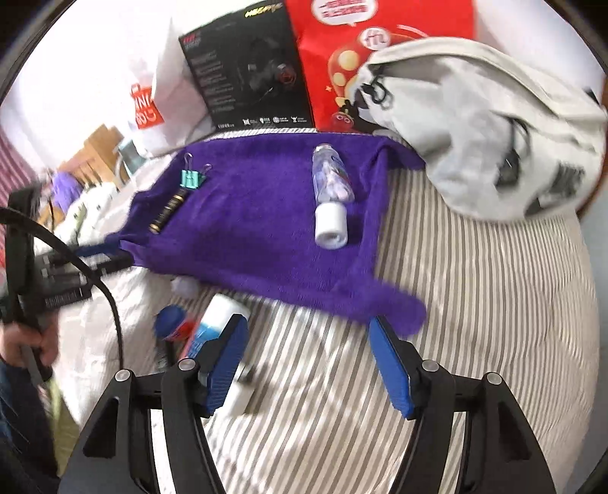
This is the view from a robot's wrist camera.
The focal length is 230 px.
depth of the spot at pixel (336, 125)
A rough figure will do.

Around 31 cm.

I'd like the distance from the camera to the spot at pixel (419, 211). A rough figure will do.

I'd estimate 23 cm.

The spot at pixel (143, 125) closer than the spot at pixel (498, 270)? Answer yes or no.

no

How far back from the spot at pixel (356, 435) is the spot at pixel (463, 331) along the optical axis? A rough figure will do.

Estimated 2 cm.

I need to know: is the spot at pixel (304, 358) over 39 cm from the camera? Answer yes or no.

no

